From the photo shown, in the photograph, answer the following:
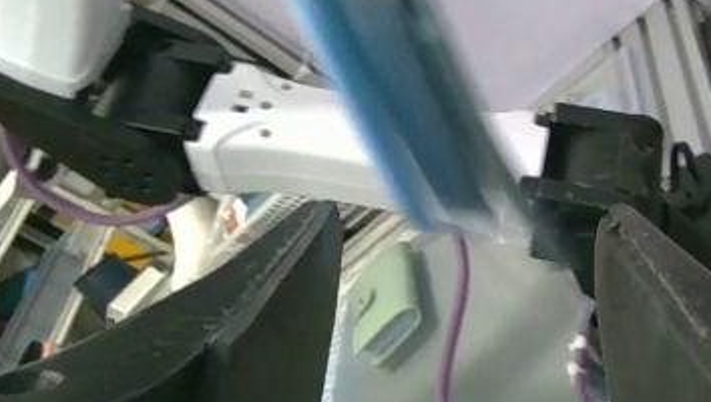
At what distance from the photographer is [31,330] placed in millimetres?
4023

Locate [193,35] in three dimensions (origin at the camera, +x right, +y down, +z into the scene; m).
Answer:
(-0.091, -0.096, 0.512)

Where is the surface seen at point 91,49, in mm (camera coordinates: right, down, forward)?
(-129, -76, 446)

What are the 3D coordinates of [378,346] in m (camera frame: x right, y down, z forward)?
(0.024, 0.129, 0.802)

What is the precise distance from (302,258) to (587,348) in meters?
0.492

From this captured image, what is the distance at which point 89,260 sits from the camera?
4.321 meters

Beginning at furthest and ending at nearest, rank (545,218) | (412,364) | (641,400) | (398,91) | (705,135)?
1. (412,364)
2. (705,135)
3. (545,218)
4. (398,91)
5. (641,400)

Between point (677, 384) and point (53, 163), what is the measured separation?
50.5 cm

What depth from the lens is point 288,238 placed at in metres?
0.126

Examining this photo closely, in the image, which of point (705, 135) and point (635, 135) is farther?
point (705, 135)

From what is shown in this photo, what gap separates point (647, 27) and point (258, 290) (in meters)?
0.691

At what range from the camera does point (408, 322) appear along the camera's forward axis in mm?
787

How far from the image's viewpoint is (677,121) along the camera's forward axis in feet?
2.053

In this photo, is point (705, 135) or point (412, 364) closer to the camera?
point (705, 135)

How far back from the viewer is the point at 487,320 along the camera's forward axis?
2.335 feet

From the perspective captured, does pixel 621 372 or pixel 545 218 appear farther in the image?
pixel 545 218

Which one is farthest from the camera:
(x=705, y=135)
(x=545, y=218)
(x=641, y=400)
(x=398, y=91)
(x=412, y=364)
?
(x=412, y=364)

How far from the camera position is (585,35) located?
0.769 metres

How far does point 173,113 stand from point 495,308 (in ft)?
1.098

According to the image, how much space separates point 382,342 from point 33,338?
347.0cm

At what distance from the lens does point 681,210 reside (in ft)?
1.773

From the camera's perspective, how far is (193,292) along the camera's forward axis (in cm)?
10.6

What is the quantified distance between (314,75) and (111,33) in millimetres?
357
